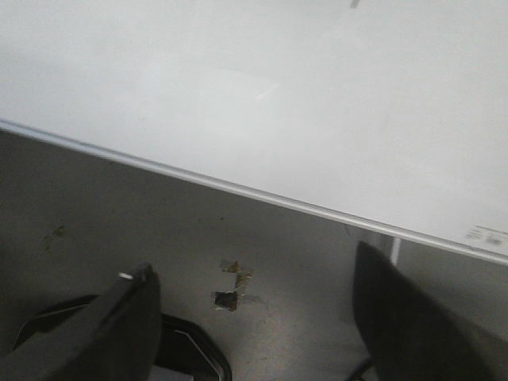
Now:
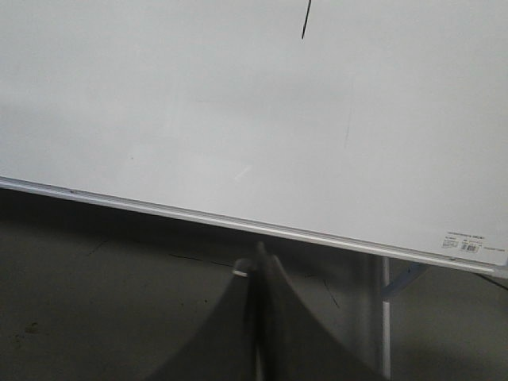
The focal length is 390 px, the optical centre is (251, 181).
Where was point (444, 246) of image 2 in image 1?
[467, 237]
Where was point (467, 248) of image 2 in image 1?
[492, 241]
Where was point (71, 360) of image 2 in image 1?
[96, 262]
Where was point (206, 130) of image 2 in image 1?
[221, 100]
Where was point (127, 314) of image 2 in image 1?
[147, 225]
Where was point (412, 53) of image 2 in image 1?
[477, 38]
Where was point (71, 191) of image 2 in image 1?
[79, 145]
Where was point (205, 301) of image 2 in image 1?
[221, 218]
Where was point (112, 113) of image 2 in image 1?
[116, 72]
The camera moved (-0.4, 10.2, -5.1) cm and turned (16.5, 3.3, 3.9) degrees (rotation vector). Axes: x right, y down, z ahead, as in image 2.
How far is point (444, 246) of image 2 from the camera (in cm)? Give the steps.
Match in image 1: (467, 237)
Lens distortion: small
Corrected for the turn = (467, 237) rotated by (-16.5, -3.3, -3.9) degrees = (462, 341)
Parallax in y = 341 − 246 = 95 px
Pixels from centre = 341 − 181 = 160 px
Depth = (focal length × move down − pixels from centre × move ahead) ÷ parallax = (390 × 10.2 − 160 × (-5.1)) ÷ 95 = (3978 − (-816)) ÷ 95 = 4794 ÷ 95 = 50.5 cm
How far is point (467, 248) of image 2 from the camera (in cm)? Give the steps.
Match in image 1: (492, 241)
Lens distortion: small
Corrected for the turn = (492, 241) rotated by (-16.5, -3.3, -3.9) degrees = (488, 343)
Parallax in y = 343 − 248 = 95 px
Pixels from centre = 343 − 181 = 162 px
Depth = (focal length × move down − pixels from centre × move ahead) ÷ parallax = (390 × 10.2 − 162 × (-5.1)) ÷ 95 = (3978 − (-826.2)) ÷ 95 = 4804.2 ÷ 95 = 50.6 cm
